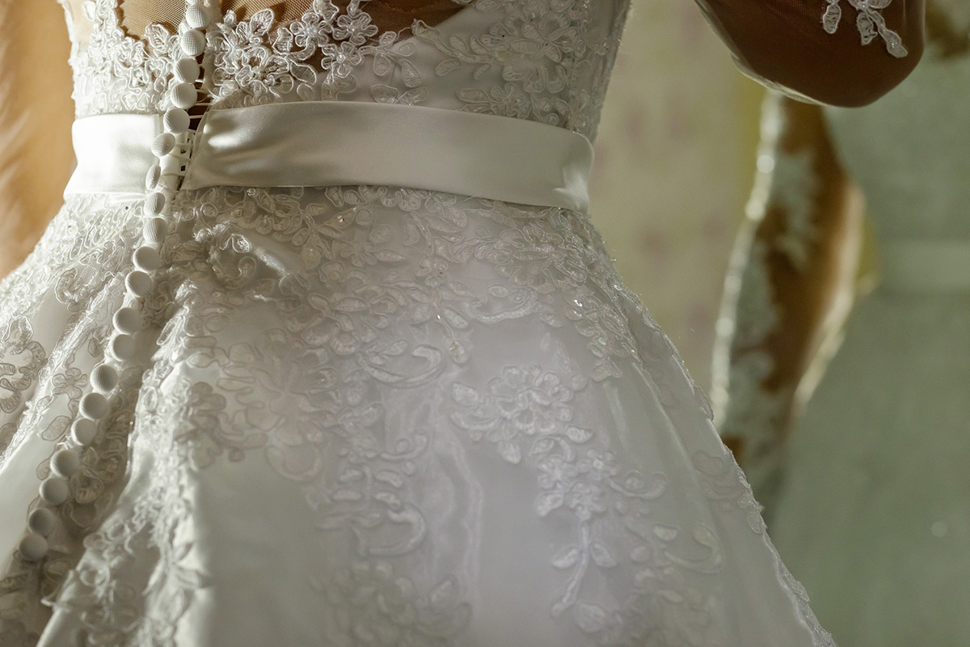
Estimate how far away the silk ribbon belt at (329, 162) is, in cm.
110.5
